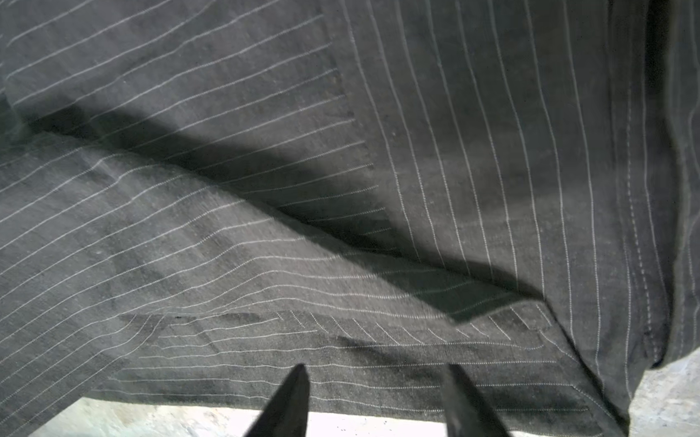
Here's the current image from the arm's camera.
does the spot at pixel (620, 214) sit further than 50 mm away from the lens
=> yes
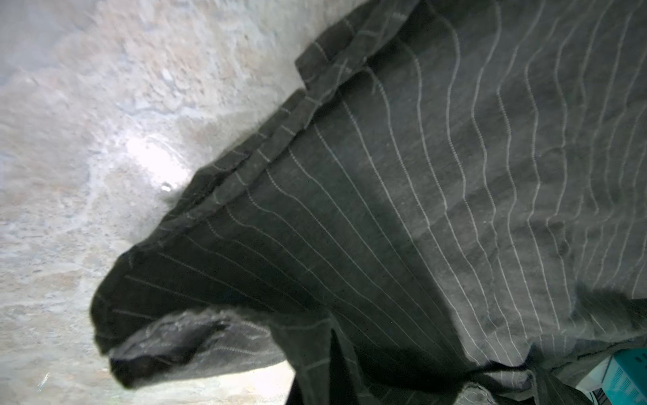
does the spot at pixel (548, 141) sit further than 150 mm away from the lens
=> no
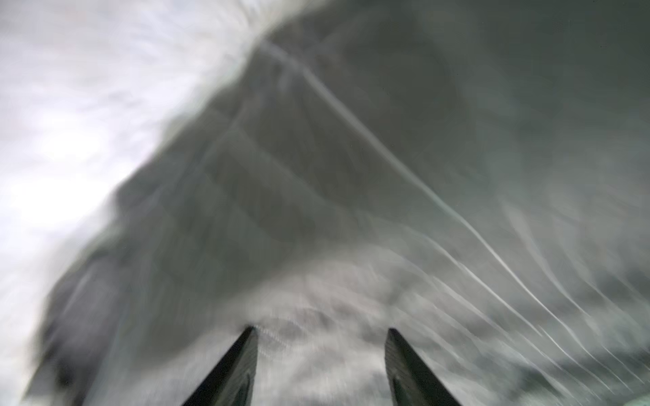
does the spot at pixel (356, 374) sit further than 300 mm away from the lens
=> no
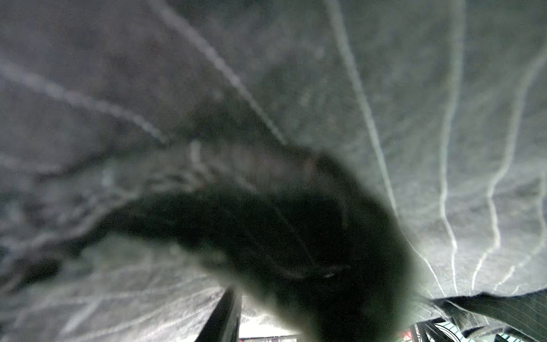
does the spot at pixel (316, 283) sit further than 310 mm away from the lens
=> no
